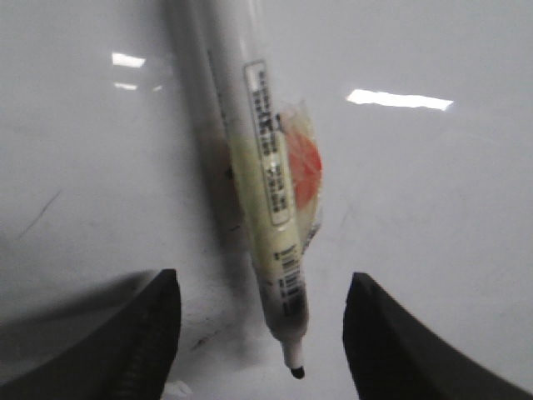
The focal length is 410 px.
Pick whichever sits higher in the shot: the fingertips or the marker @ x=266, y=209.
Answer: the marker @ x=266, y=209
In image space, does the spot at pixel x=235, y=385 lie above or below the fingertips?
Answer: below
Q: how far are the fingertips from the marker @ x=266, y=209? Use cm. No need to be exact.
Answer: about 3 cm
